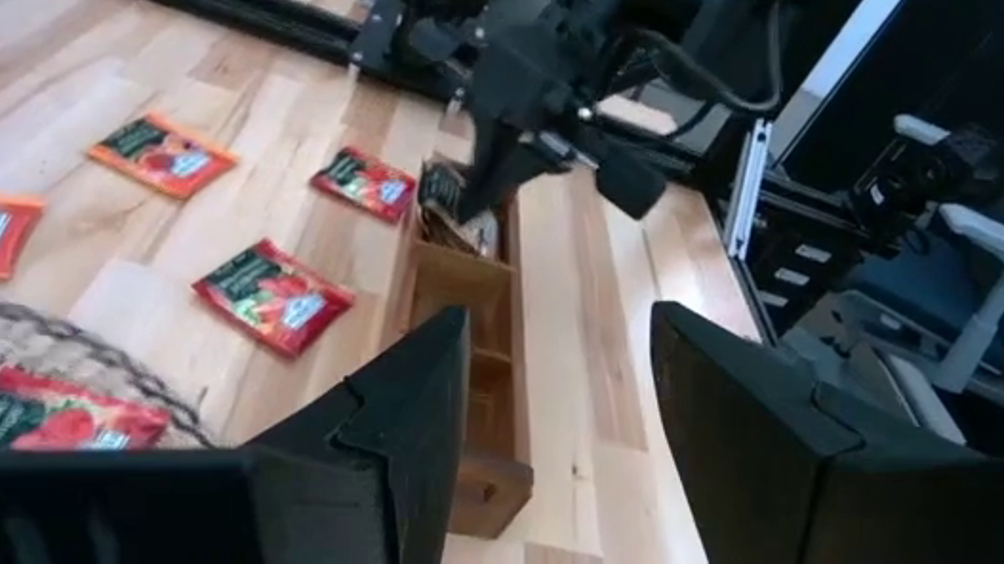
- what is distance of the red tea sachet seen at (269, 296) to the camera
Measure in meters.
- about 0.38m
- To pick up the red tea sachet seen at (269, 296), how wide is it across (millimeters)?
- about 75mm
